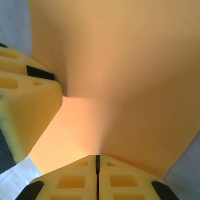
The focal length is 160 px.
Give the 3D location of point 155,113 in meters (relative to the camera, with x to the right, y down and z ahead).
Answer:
(0.023, 0.005, 0.068)

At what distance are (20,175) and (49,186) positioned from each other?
0.543 ft

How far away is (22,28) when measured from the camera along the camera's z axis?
0.104 meters

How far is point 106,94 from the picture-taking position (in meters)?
0.080

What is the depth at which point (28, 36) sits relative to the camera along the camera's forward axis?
4.02 inches

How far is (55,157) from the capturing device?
0.424 feet

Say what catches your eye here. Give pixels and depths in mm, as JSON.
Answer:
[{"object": "sheet", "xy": [143, 71], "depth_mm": 66}]

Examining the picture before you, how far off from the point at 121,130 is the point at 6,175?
0.227 metres

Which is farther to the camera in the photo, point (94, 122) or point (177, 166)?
point (94, 122)

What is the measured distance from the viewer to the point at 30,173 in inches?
6.80

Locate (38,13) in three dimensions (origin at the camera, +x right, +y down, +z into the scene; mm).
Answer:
(-34, -48, 91)

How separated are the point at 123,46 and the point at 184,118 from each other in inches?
1.45

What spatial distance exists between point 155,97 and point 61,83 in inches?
2.18

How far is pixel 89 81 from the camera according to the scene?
84mm

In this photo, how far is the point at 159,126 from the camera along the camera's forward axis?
0.227 ft

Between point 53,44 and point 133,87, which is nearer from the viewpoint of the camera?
point 133,87

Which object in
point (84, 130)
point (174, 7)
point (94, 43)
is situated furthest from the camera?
point (84, 130)

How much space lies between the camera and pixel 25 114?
6.7 centimetres
